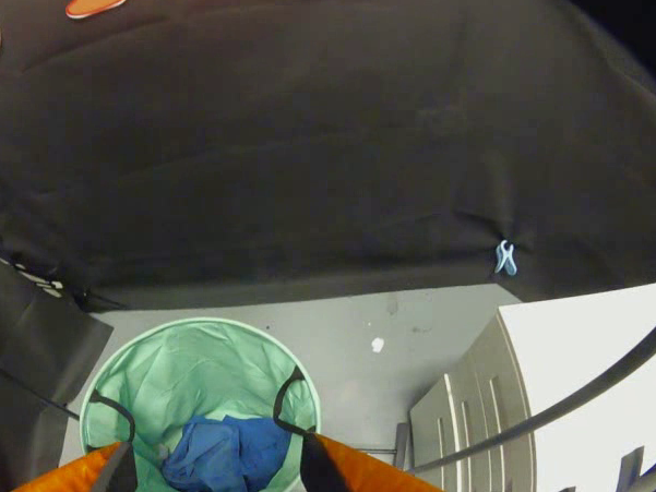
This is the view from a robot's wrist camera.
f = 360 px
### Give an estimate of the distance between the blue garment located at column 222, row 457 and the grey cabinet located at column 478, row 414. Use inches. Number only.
20.7

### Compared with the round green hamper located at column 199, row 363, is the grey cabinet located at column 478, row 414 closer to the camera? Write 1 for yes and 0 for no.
1

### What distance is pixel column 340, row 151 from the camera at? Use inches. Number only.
32.0

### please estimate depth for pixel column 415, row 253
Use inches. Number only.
45.5

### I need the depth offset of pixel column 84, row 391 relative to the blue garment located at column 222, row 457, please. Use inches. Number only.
10.7

